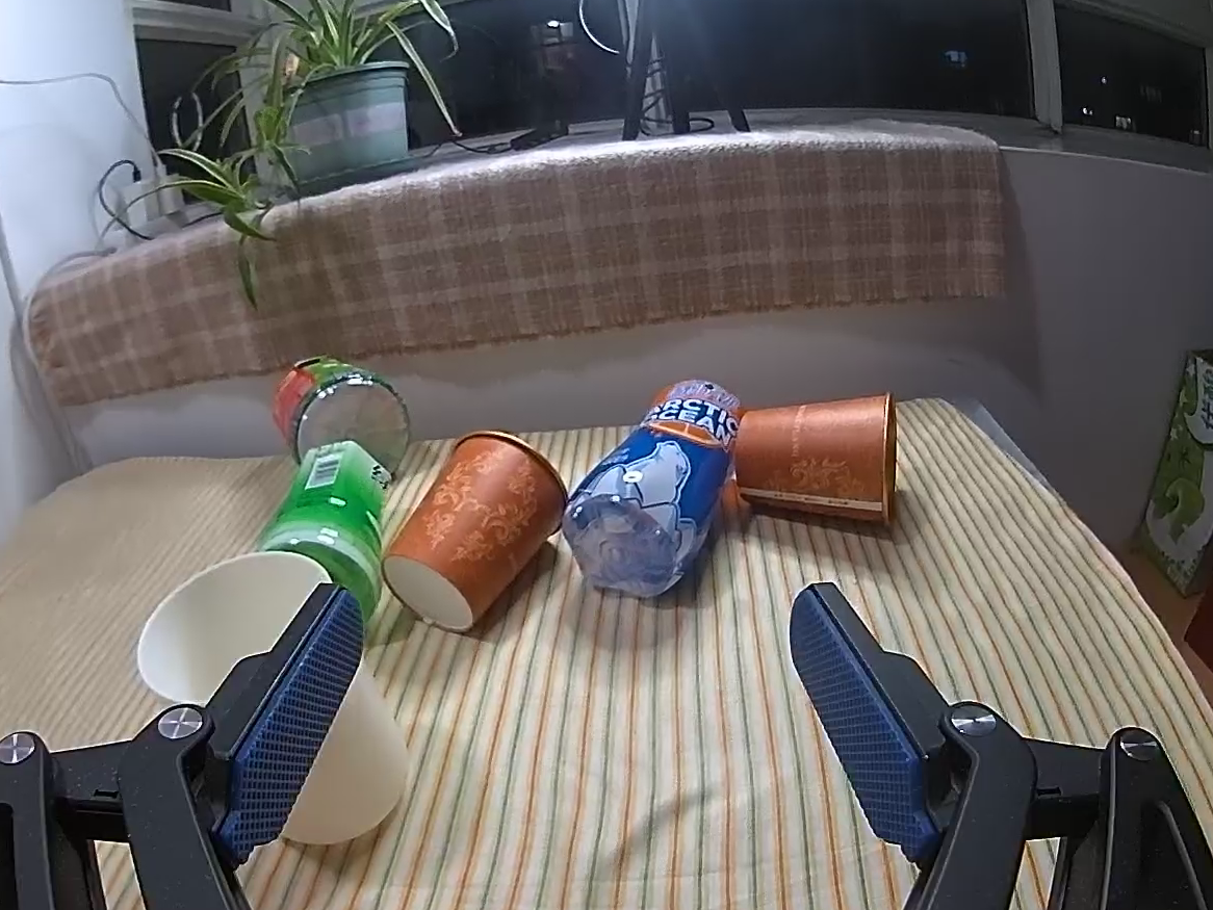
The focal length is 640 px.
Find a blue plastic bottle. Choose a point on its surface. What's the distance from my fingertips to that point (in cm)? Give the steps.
Where the fingertips would meet: at (581, 594), depth ≈ 12.9 cm
Blue plastic bottle: at (657, 492), depth ≈ 28.3 cm
Ahead = object depth − fingertip depth = 28.3 − 12.9 = 15.4 cm
Right of the fingertips ≈ 3.5 cm
Down from the fingertips ≈ -0.3 cm
Total distance = √(ahead² + right² + down²) = √(15.4² + 3.5² + (-0.3)²) = 15.8 cm
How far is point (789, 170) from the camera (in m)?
0.414
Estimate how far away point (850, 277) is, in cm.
44.5
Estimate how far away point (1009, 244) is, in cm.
42.1
